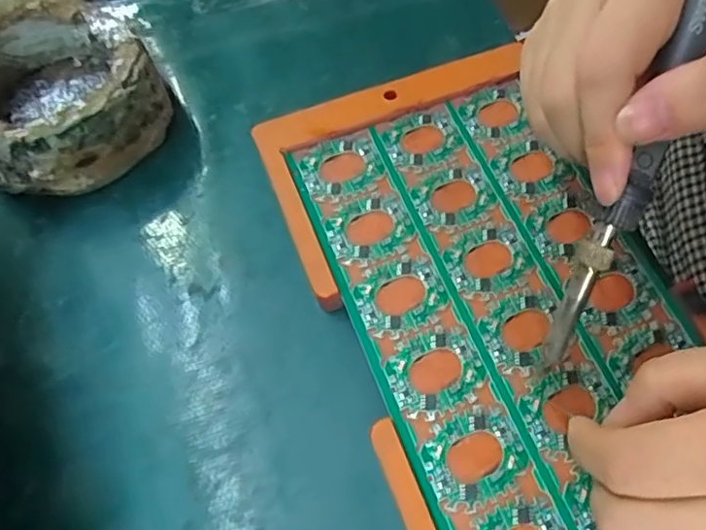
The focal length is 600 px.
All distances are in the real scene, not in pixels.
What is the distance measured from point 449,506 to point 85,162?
0.670ft

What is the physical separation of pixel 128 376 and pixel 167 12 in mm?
198

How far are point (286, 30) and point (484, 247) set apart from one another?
0.554 feet

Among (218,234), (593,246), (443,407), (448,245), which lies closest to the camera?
(593,246)

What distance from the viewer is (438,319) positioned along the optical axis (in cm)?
23.8

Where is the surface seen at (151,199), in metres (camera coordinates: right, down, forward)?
(-0.087, -0.030, 0.292)

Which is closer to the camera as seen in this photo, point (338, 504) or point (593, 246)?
point (593, 246)

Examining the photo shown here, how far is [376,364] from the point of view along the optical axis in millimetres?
233

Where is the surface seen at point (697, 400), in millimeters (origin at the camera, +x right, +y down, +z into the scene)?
(105, 42, 169)

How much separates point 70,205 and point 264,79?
0.106 m

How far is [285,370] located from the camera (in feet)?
0.810

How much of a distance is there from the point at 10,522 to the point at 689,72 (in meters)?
0.271

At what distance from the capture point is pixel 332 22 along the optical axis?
329mm

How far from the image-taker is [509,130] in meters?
0.273

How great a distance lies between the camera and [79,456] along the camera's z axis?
0.244 metres

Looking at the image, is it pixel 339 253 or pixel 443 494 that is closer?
pixel 443 494

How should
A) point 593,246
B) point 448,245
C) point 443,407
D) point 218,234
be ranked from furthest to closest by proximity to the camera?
point 218,234
point 448,245
point 443,407
point 593,246

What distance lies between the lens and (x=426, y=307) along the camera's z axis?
23.9cm

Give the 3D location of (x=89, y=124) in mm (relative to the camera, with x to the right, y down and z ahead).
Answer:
(-102, -57, 267)

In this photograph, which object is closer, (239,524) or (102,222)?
(239,524)

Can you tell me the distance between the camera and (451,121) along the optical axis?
0.916 ft

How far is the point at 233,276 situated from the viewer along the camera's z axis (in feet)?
0.884

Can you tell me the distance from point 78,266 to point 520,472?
0.199m
